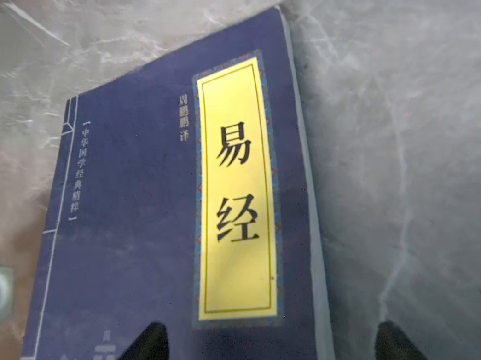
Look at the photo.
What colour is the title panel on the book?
Yellow
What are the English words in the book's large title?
The large title is in Chinese characters, 易经, not English.
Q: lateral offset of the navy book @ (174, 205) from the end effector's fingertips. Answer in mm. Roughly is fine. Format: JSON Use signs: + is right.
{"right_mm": -39}
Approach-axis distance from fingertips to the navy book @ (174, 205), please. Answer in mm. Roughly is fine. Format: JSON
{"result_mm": 49}
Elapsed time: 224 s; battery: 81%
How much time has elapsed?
224 s
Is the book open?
No, it's closed.
